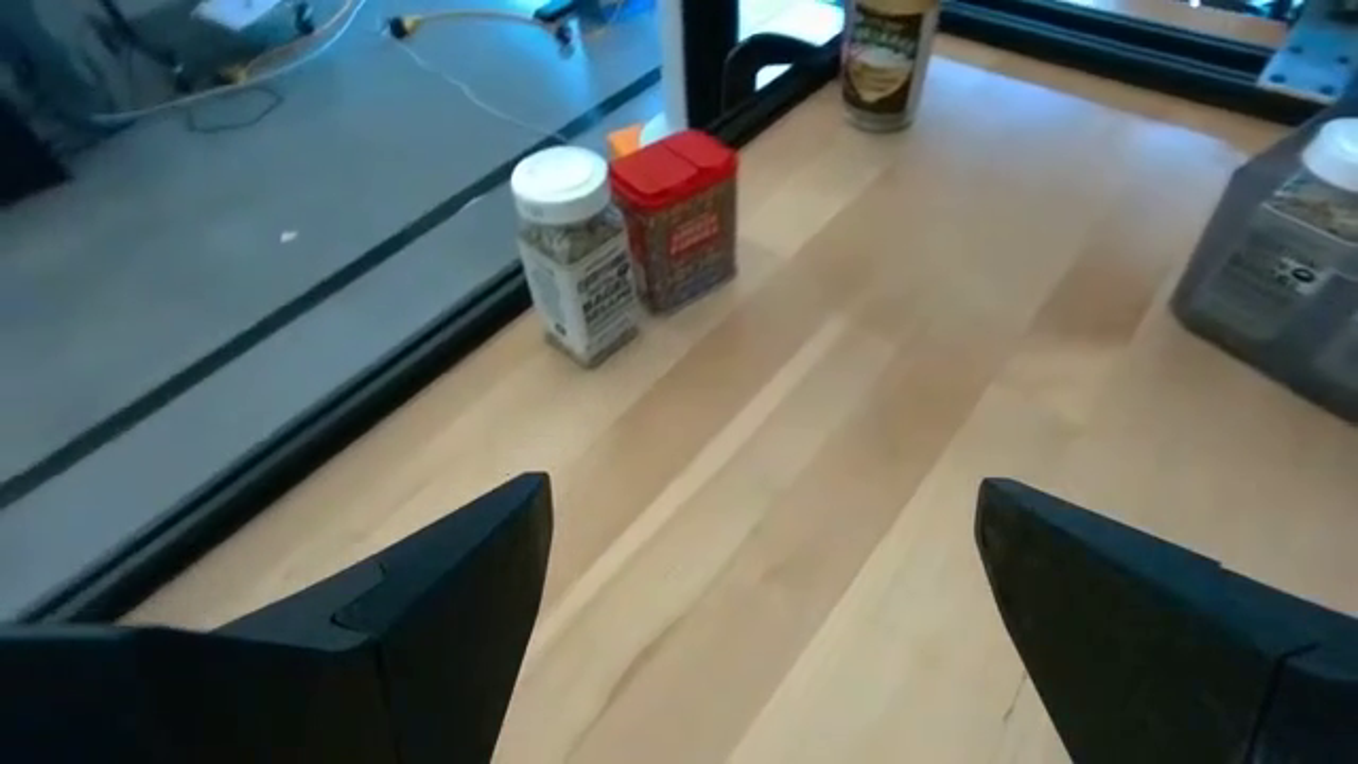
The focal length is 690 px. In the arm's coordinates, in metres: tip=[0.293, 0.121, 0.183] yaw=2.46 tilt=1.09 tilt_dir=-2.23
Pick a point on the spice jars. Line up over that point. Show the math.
Spice jars: pixel (576, 253)
Going straight down, the gripper lands: below the picture
Gap right in the picture ≈ -0.067 m
Gap up in the picture ≈ 0.207 m
Picture right, in the arm's axes = (cos(yaw), sin(yaw)) = (cos(2.46), sin(2.46)) = (-0.777, 0.630)
Picture up, in the arm's axes = (-sin(yaw), cos(yaw)) = (-0.630, -0.777)
Move = gap right × picture right + gap up × picture up = -0.067 × (-0.777, 0.630) + 0.207 × (-0.630, -0.777) = (-0.078, -0.203) m
New position = tip + move = (0.293, 0.121) + (-0.078, -0.203) = (0.215, -0.082) m
Distance to move = √((-0.078)² + (-0.203)²) = 0.217 m
Lined up already (within 0.02 m)? 0.217 ≥ 0.02, so no
